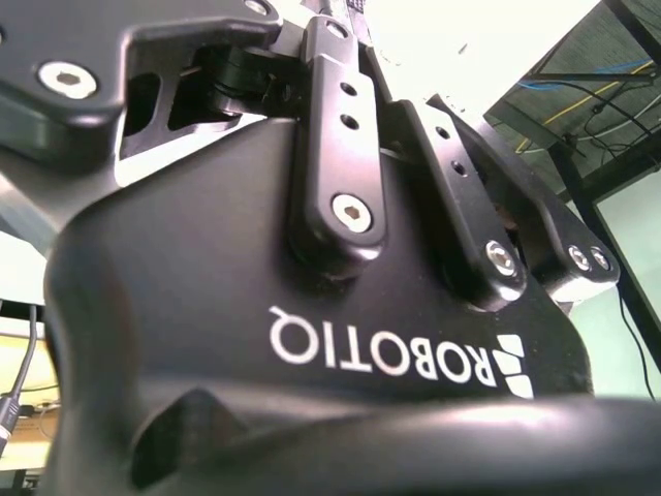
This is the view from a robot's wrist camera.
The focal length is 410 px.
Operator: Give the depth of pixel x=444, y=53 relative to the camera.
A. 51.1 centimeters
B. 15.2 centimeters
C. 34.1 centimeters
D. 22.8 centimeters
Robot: D
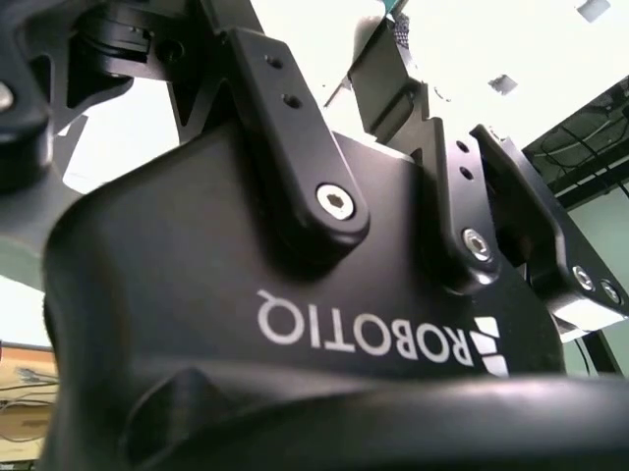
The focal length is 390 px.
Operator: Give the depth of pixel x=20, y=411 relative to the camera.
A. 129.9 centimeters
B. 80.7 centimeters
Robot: A
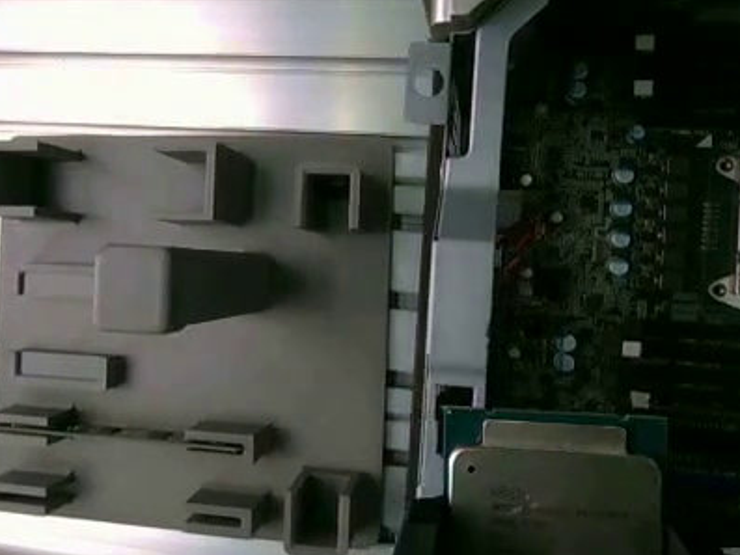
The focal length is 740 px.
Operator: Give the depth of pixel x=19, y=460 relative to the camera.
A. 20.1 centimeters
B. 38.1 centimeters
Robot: B
